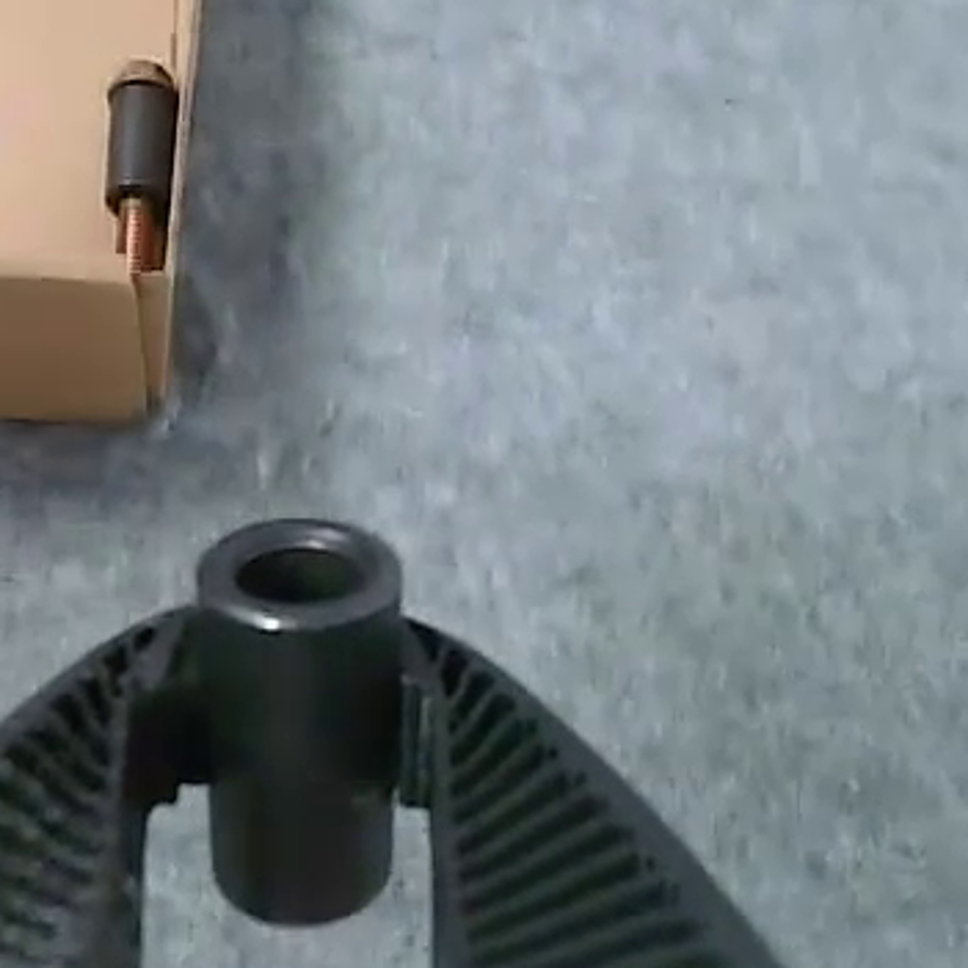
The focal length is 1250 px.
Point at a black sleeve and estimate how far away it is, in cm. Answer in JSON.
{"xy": [299, 762], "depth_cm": 12.2}
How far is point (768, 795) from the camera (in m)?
0.30
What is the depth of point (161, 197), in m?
0.31
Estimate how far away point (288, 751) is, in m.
0.12
